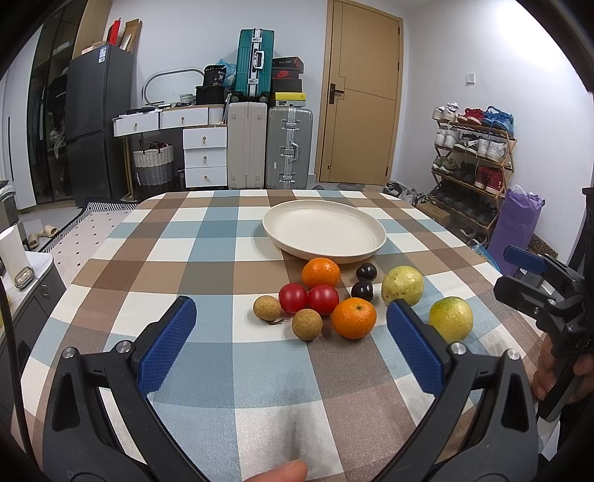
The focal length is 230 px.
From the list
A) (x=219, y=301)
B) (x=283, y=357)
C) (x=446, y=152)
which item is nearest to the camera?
(x=283, y=357)

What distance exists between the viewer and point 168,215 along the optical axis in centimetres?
40.4

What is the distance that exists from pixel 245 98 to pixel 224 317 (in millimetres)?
1715

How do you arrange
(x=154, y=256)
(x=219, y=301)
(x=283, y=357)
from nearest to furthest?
(x=283, y=357)
(x=219, y=301)
(x=154, y=256)

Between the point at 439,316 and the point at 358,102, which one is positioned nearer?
the point at 439,316

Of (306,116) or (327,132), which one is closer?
(306,116)

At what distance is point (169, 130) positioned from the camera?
1.732 m

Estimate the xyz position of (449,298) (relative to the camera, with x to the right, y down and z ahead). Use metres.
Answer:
(0.160, 0.067, 0.182)

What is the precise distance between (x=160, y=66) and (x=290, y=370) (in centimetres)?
240.9

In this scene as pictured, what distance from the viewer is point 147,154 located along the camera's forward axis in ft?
4.629

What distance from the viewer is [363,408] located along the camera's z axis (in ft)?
0.426

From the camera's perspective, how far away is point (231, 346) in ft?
0.592

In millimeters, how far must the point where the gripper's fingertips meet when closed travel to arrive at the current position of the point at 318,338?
95

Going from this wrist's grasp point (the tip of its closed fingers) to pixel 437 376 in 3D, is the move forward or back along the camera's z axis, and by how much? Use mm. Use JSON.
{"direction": "back", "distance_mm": 77}

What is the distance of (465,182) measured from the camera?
1232 millimetres

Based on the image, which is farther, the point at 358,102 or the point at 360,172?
the point at 360,172

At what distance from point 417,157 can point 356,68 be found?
1.116 m

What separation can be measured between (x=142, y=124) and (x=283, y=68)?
119.3 centimetres

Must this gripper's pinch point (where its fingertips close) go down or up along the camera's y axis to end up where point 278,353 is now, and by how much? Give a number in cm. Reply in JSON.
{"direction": "down", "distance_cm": 7.0}

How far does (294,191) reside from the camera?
1.890 ft

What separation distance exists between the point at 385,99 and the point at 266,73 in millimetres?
1372

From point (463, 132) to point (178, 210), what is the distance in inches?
73.26

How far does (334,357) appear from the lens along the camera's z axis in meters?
0.177

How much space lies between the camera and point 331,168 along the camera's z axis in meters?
2.331

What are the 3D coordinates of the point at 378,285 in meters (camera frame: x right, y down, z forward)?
(0.112, 0.067, 0.269)

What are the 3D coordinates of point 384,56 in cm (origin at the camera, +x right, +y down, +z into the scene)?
(101.3, -189.6, 176.7)

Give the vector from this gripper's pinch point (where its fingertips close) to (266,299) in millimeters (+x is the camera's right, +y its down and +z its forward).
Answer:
(-22, 28, 76)
